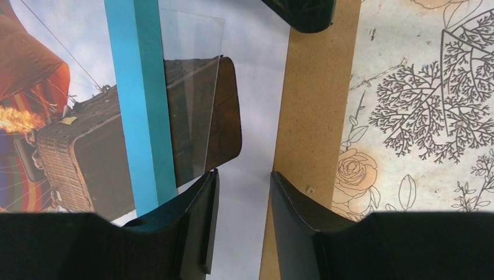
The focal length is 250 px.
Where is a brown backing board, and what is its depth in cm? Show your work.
Position in the image: (320, 58)
Edges: (282, 95), (345, 104)
Apparent size = sqrt((345 - 282)**2 + (104 - 95)**2) = 64 px
Physical size ~ 3.4 cm
Distance from the camera = focal length * physical size / apparent size = 250 * 3.4 / 64 = 13.3 cm
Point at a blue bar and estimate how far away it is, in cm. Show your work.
Position in the image: (133, 14)
Edges: (120, 108), (167, 101)
Apparent size = sqrt((167 - 120)**2 + (108 - 101)**2) = 48 px
Physical size ~ 2.7 cm
Distance from the camera = focal length * physical size / apparent size = 250 * 2.7 / 48 = 14.1 cm
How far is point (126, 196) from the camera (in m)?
0.19
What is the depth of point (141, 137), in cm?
14.8
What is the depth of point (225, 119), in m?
0.15
